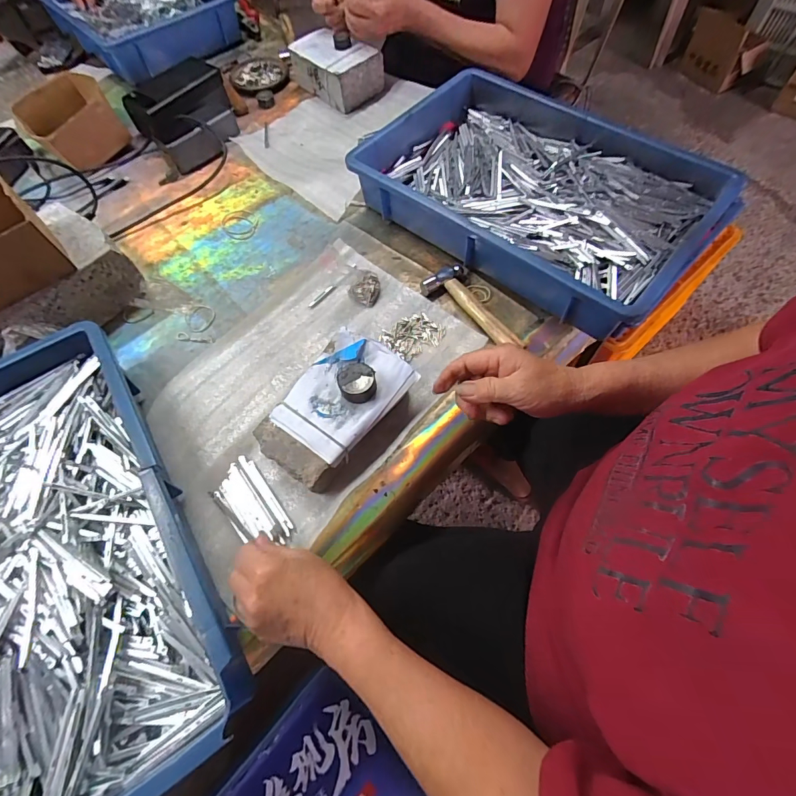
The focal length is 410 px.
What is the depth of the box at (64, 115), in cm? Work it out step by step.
Edges: (43, 82), (98, 168)
Physical size ≈ 17.3 cm
Size in pixels = sqrt((98 - 43)^2 + (168 - 82)^2) = 102 px
Depth = focal length * physical size / size in pixels = 410 * 17.3 / 102 = 69.5 cm
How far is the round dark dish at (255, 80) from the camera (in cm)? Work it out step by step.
Edges: (230, 81), (289, 72)
Physical size ≈ 11.7 cm
Size in pixels = sqrt((289 - 230)^2 + (81 - 72)^2) = 60 px
Depth = focal length * physical size / size in pixels = 410 * 11.7 / 60 = 80.0 cm
